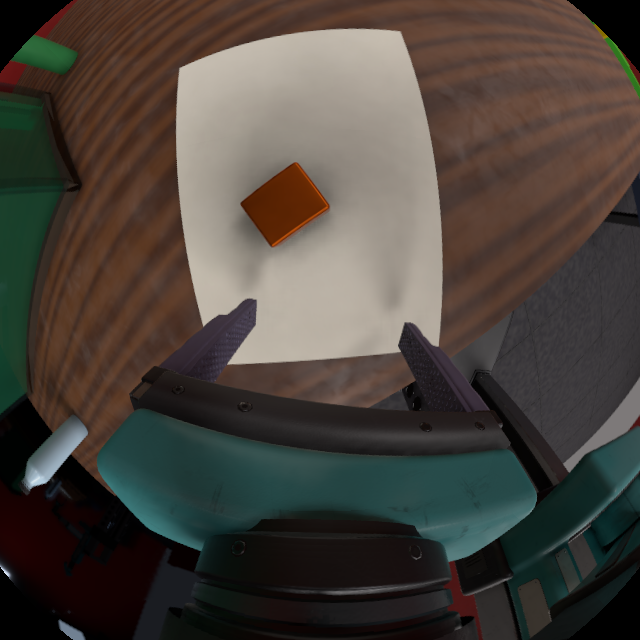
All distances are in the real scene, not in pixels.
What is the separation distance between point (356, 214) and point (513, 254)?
0.19 meters

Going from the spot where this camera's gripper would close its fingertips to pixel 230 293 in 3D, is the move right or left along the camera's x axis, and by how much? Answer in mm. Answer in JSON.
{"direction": "left", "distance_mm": 101}

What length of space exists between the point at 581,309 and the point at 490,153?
1933mm

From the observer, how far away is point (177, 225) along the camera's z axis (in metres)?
0.22

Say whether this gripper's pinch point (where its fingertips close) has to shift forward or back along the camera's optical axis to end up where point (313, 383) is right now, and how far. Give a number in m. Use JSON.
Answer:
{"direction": "forward", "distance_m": 0.073}

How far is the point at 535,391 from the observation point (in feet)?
4.21

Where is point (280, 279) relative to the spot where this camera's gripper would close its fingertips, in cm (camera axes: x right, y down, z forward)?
(-4.7, -4.2, 2.4)

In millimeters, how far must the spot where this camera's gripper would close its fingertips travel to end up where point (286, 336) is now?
64

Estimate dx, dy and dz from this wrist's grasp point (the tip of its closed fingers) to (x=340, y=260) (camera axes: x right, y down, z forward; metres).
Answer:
(0.011, -0.059, 0.015)

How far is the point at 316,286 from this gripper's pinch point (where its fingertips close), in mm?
44

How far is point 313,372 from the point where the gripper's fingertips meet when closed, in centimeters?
9.0

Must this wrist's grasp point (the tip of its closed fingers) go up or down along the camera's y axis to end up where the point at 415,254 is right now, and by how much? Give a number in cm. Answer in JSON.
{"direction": "up", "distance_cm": 6.6}

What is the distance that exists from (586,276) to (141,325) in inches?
88.91

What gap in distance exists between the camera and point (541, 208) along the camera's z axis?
189 mm

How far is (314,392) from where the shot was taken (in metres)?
0.29

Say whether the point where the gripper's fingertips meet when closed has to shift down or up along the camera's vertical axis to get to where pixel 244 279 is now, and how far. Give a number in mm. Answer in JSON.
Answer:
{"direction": "up", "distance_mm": 43}

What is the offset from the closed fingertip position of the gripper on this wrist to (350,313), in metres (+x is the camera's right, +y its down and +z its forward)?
(0.022, -0.009, 0.032)

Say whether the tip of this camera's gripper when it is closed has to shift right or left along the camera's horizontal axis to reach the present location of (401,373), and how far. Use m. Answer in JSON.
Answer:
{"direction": "right", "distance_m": 0.088}

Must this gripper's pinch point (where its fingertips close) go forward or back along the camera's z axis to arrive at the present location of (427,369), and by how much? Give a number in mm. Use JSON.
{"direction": "back", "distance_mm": 63}

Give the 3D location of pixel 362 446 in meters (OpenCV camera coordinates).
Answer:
(0.012, 0.035, 0.061)
